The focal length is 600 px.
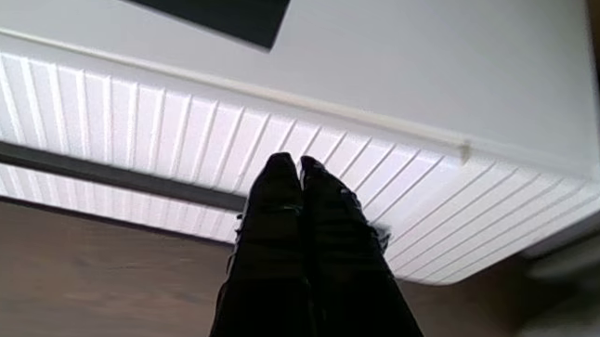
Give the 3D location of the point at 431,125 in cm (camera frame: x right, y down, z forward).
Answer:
(10.8, -3.5, 51.4)

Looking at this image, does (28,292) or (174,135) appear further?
(28,292)

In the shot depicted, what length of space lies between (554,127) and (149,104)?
0.36m

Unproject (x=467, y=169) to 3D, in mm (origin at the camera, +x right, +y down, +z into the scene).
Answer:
(143, 2, 534)

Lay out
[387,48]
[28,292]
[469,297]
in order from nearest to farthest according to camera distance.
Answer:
[387,48] < [28,292] < [469,297]

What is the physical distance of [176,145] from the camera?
21.19 inches

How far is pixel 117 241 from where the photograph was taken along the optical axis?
82.3cm

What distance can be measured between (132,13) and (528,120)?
0.35m

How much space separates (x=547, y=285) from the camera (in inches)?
39.41

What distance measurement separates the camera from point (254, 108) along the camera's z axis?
48.4 cm

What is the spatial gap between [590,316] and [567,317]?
1.42 inches

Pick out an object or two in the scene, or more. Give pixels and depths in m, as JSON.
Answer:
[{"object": "long dark bar handle", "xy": [17, 151], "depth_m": 0.563}]

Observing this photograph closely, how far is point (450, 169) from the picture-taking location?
53.6 centimetres

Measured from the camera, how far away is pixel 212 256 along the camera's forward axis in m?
0.85

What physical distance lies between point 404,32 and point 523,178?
16.5 centimetres

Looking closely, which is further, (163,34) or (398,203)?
(398,203)

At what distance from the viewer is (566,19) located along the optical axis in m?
0.63

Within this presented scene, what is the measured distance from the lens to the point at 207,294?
82.9 cm
